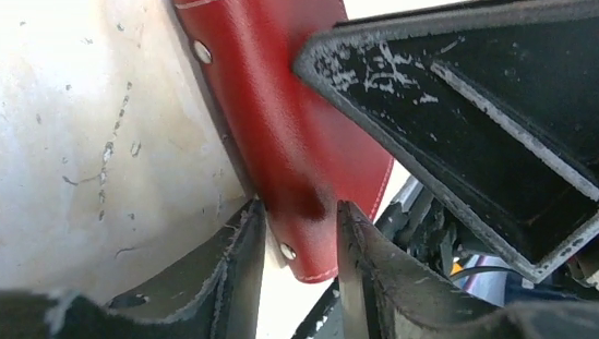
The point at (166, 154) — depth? Approx. 121 mm.
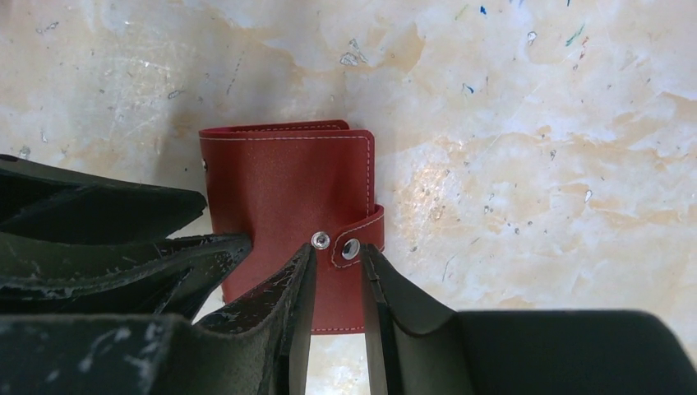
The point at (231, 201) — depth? Approx. 166 mm.
